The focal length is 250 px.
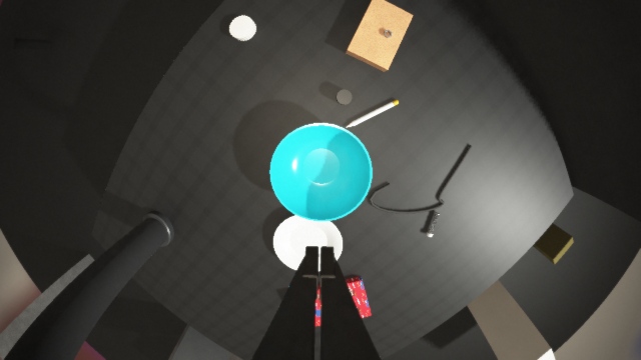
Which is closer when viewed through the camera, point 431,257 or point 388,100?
point 388,100

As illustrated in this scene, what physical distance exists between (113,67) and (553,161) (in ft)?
6.456

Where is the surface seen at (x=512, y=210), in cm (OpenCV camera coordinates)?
(46.9, 7.5, 48.4)

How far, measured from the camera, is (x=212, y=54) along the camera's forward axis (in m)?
0.403

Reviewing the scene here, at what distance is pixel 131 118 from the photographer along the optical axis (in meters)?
1.084

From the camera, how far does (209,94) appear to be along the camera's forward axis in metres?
0.426

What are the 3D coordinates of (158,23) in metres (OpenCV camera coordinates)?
(-0.844, -0.818, 0.934)

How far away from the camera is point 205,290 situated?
0.566 metres

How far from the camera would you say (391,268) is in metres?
0.530

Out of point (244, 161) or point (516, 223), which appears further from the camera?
point (516, 223)

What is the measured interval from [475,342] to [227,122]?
2450 mm

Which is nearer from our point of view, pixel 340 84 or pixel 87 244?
pixel 340 84

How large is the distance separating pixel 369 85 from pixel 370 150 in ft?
0.391

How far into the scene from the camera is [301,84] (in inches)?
16.54

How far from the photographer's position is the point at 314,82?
419 mm

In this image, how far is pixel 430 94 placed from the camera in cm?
41.8

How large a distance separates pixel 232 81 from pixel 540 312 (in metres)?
2.946
